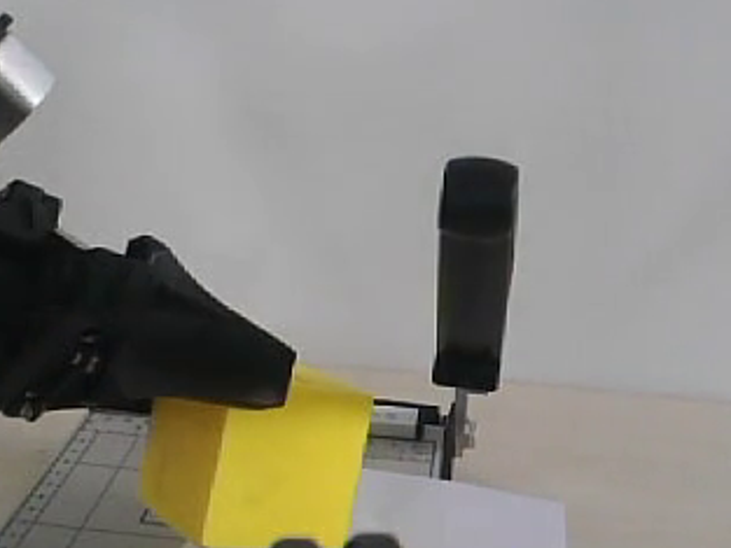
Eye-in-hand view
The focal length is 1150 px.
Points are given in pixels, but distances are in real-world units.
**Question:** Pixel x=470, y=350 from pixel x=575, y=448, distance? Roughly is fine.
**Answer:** My estimate is 0.31m.

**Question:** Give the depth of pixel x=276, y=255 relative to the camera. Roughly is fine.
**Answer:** I'd say 0.70m.

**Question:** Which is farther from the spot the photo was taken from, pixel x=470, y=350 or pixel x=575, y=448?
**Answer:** The more distant is pixel x=575, y=448.

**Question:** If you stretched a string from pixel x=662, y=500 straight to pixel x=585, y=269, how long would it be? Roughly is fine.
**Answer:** ~0.15m

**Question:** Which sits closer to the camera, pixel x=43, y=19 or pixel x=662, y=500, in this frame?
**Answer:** Closer: pixel x=662, y=500

